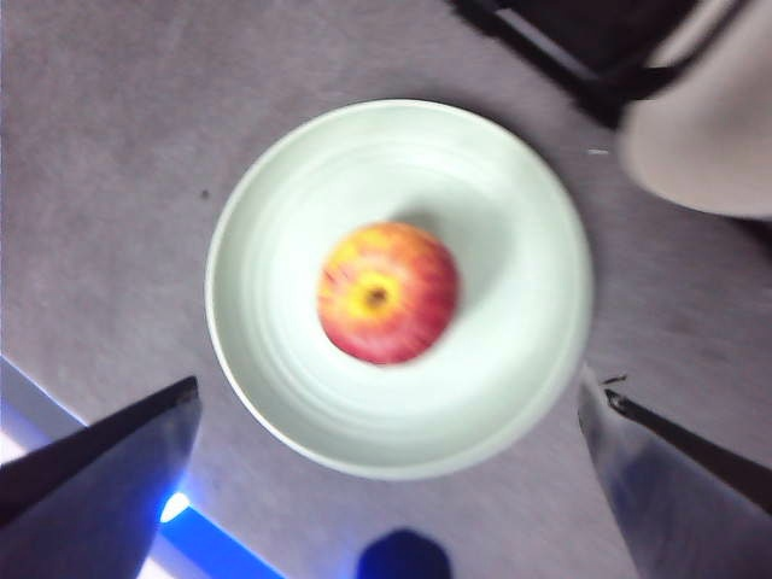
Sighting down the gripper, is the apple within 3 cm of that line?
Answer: Yep.
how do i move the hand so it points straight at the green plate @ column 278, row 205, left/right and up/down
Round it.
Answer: 6 cm left and 1 cm up, then it's aligned.
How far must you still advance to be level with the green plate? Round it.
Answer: Something like 18 cm.
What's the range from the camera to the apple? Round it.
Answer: About 24 cm from the camera.
